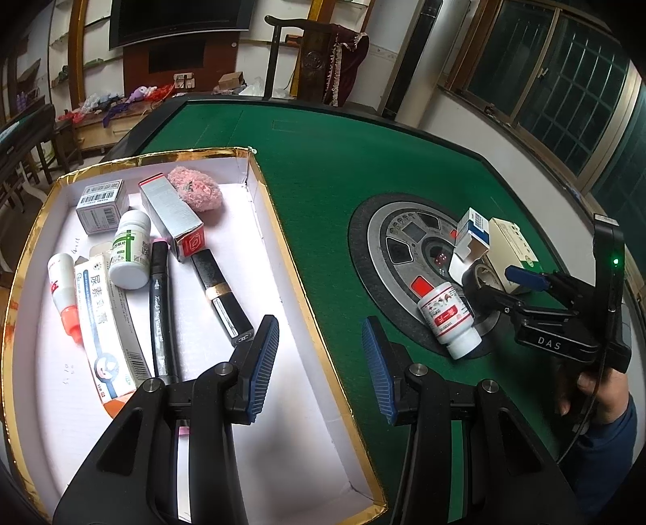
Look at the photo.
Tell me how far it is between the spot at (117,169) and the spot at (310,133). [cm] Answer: 30.9 cm
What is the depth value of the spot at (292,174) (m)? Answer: 0.294 m
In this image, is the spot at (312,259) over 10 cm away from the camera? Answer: yes
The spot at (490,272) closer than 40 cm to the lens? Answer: yes
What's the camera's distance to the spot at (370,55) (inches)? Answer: 57.2 in
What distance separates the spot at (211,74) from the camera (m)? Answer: 1.473 m
